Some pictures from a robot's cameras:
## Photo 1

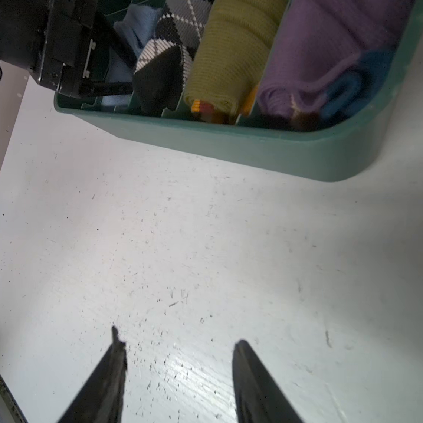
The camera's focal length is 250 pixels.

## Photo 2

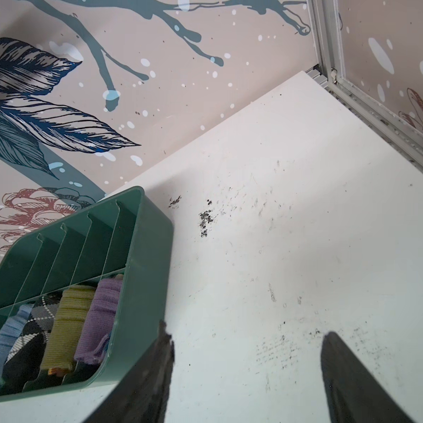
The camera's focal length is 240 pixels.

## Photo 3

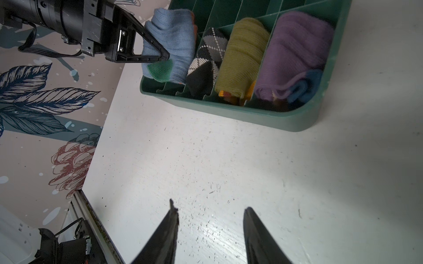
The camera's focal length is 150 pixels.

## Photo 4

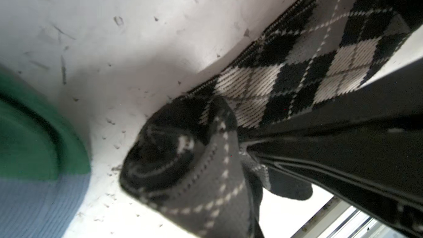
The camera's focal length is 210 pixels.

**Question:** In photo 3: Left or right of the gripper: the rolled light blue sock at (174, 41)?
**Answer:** left

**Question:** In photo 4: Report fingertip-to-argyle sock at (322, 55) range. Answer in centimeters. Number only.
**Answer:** 9.5

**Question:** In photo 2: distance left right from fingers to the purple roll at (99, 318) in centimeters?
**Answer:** left 16.5

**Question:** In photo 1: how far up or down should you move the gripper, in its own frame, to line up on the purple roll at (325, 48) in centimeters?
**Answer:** up 9.9

